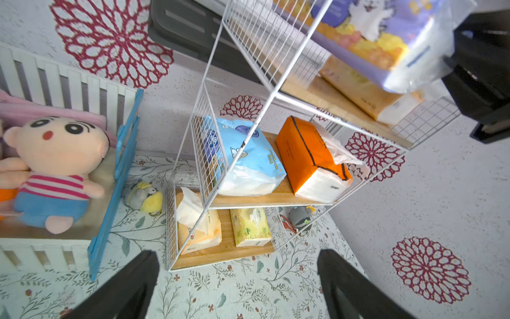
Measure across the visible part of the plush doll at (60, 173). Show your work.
Actual size ≈ 17.2 cm
Edges: (52, 115), (69, 228)
Apparent size = √((69 − 52)² + (228 − 115)²) = 114 px
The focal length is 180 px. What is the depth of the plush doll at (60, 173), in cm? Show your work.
Depth = focal length × actual size ÷ apparent size = 180 × 17.2 ÷ 114 = 27.2 cm
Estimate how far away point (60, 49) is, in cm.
35.0
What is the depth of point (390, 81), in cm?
13.8
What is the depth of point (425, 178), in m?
0.587
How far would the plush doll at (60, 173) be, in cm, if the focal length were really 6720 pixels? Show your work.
Depth = focal length × actual size ÷ apparent size = 6720 × 17.2 ÷ 114 = 1013.9 cm
